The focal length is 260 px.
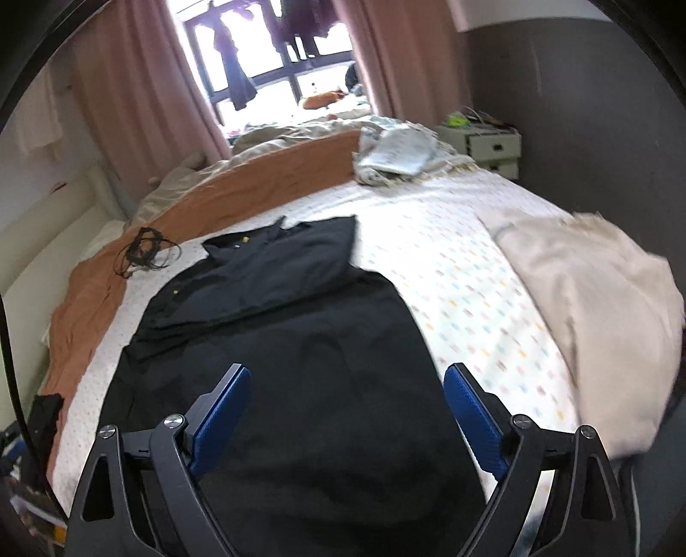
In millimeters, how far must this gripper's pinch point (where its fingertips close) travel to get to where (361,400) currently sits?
144

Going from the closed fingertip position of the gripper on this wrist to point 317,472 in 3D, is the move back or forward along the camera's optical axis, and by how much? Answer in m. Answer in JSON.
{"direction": "forward", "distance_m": 0.076}

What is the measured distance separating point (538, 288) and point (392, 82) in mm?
1546

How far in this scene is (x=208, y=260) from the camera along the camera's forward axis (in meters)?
0.610

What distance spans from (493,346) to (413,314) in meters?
0.110

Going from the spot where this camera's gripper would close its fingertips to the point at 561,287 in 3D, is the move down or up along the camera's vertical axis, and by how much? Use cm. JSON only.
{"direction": "up", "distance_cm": 4.7}

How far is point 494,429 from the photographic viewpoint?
6.8cm

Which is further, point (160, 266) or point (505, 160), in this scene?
point (505, 160)

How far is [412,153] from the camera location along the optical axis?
73.7cm

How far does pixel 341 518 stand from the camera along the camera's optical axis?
0.558 ft

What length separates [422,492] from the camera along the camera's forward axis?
0.571 feet

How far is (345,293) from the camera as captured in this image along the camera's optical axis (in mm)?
384

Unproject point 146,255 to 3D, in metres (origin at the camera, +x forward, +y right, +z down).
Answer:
(0.704, -0.676, -0.139)

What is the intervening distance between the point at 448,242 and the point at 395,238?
0.331ft

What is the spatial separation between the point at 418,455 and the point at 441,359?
0.111 metres

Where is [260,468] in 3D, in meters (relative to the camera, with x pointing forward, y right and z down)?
(0.215, -0.086, 0.172)

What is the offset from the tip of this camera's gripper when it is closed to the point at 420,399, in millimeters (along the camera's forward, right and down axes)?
(109, 71, 64)

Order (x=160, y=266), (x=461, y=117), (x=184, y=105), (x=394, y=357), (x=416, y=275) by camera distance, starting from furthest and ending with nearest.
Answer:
(x=461, y=117), (x=184, y=105), (x=160, y=266), (x=416, y=275), (x=394, y=357)

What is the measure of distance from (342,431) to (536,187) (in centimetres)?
169.1

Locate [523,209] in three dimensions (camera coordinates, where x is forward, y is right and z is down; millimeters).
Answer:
(463, 387, -189)

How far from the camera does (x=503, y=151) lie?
3.887 feet

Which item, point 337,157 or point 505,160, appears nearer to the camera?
point 337,157

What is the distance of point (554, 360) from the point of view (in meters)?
0.222

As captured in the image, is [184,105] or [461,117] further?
[461,117]

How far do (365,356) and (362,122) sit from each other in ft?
3.094

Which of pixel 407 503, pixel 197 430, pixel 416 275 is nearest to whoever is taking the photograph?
pixel 197 430

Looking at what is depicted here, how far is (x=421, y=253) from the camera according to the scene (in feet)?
1.396
